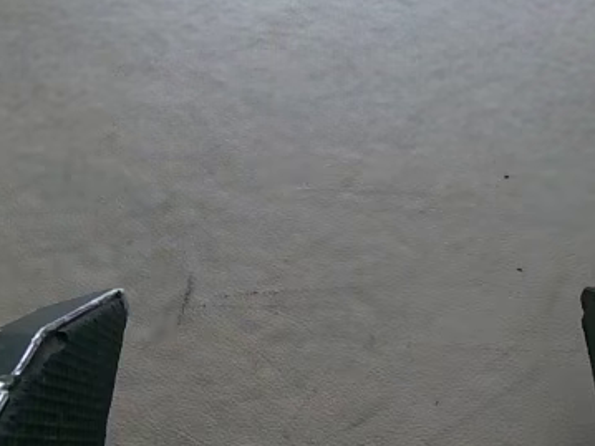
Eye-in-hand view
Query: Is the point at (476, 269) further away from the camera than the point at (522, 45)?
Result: No
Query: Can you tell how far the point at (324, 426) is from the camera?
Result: About 10.5 cm
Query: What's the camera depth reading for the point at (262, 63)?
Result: About 16.6 cm
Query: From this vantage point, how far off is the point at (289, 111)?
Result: About 15.3 cm
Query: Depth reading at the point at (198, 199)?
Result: About 13.7 cm
